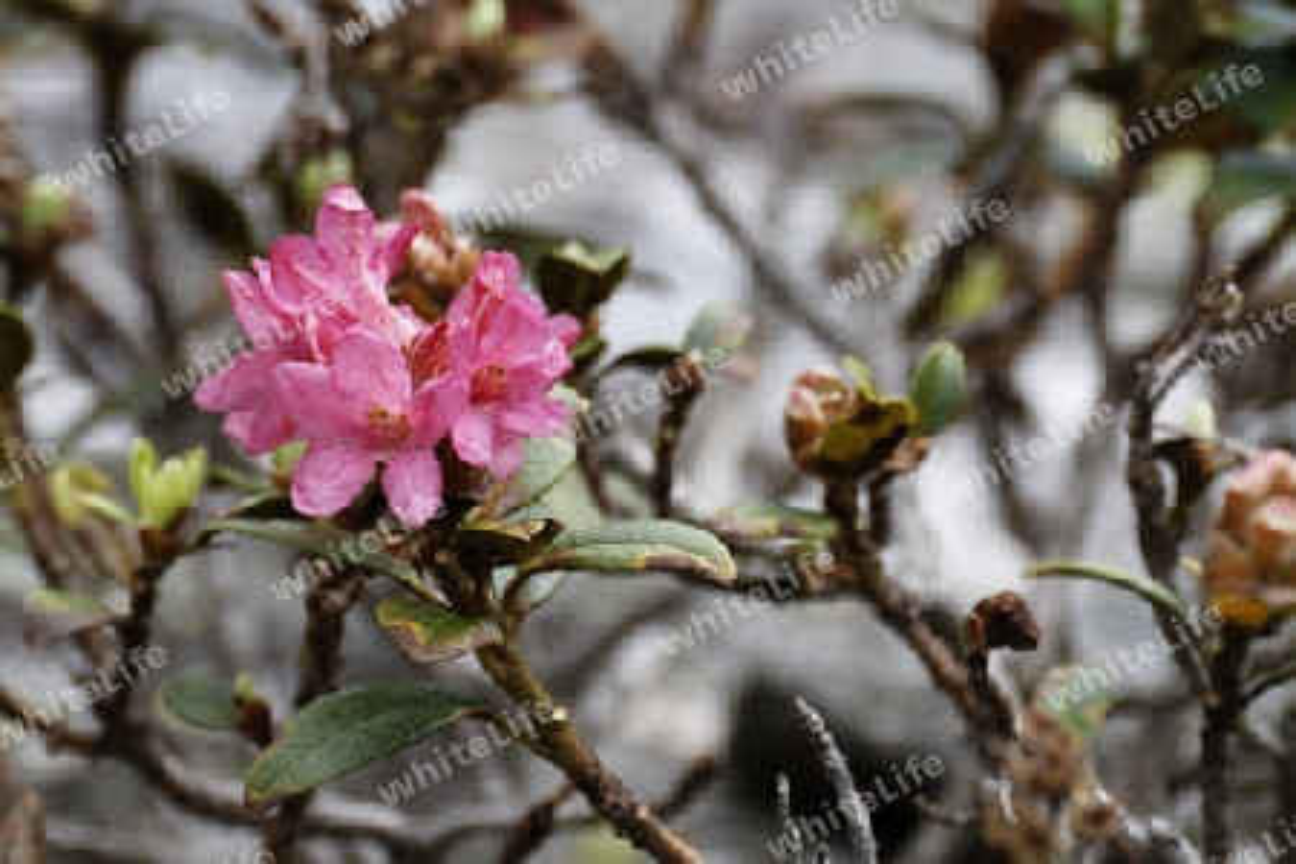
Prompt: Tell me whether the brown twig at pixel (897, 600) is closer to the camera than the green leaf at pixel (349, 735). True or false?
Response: false

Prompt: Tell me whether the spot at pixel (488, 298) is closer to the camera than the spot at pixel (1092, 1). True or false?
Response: true

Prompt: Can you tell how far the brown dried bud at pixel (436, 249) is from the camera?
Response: 273 millimeters

